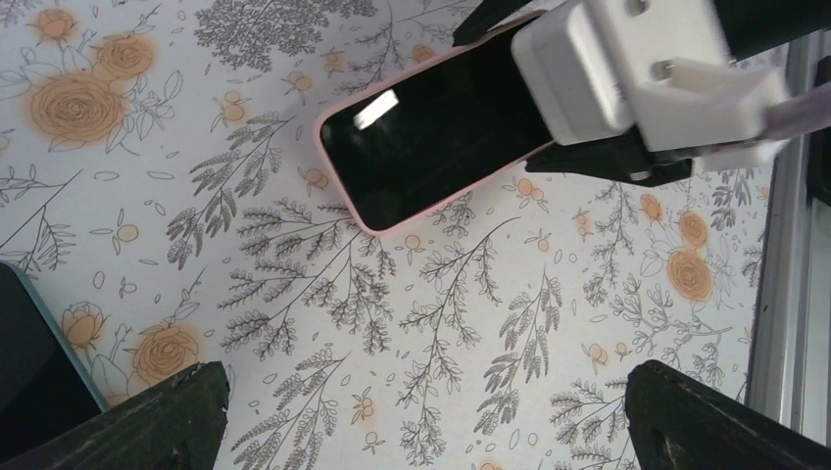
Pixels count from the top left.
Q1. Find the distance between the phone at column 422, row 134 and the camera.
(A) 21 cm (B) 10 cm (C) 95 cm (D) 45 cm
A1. A

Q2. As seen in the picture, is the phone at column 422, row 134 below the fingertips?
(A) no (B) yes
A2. A

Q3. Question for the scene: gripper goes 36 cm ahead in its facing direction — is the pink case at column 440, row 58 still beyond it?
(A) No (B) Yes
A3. A

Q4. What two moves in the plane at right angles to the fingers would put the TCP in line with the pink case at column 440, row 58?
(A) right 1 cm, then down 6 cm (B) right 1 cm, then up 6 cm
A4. B

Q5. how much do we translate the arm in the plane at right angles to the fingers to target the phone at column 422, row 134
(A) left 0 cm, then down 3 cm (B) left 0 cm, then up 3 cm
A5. B

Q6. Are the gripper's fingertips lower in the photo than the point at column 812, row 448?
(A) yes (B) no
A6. B

